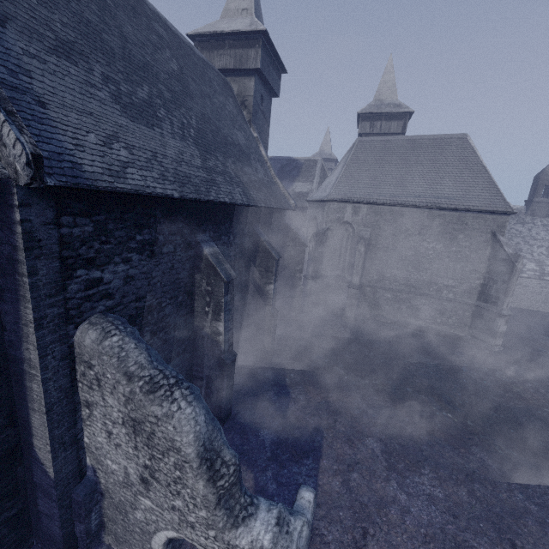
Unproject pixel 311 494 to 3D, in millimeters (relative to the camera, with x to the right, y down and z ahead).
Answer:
(704, 4149, 5176)

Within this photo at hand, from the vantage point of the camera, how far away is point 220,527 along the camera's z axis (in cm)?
423

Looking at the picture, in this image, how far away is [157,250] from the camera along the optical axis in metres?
6.32

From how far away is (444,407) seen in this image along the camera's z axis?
10.5 metres

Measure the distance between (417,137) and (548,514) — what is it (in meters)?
19.1

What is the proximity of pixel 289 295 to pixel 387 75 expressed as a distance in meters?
21.4

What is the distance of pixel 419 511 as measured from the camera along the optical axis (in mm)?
6672

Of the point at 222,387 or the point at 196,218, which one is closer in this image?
the point at 196,218

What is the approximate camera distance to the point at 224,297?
7766 millimetres

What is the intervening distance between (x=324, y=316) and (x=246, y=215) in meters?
10.4

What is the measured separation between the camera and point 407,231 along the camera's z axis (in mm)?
16750

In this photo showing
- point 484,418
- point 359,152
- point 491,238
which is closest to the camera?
point 484,418

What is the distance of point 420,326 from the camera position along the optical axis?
56.3 feet

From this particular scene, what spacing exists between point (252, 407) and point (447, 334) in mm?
13225

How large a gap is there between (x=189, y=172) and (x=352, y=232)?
13.6m

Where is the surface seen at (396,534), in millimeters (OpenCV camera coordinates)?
(2736, 5828, 6145)

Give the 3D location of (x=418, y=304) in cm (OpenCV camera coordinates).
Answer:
(891, 184, 1703)

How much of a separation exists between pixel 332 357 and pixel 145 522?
9.99 m

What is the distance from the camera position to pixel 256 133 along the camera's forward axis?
50.4ft

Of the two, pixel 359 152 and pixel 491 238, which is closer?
pixel 491 238

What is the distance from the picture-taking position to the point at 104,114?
5434 mm

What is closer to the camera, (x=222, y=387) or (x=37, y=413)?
(x=37, y=413)

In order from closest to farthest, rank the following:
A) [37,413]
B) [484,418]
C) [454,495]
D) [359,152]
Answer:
[37,413] → [454,495] → [484,418] → [359,152]
